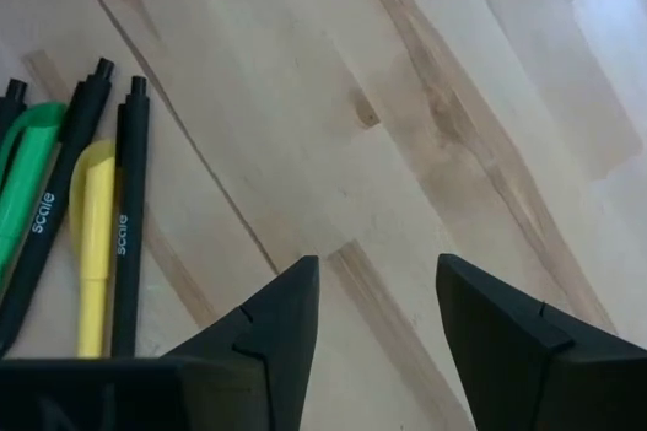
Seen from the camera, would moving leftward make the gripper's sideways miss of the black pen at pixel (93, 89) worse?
No.

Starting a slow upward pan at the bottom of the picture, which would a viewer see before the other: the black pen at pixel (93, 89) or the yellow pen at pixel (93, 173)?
The yellow pen.

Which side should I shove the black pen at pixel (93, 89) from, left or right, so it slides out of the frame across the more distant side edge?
Left.

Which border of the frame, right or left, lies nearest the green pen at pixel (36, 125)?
Left.

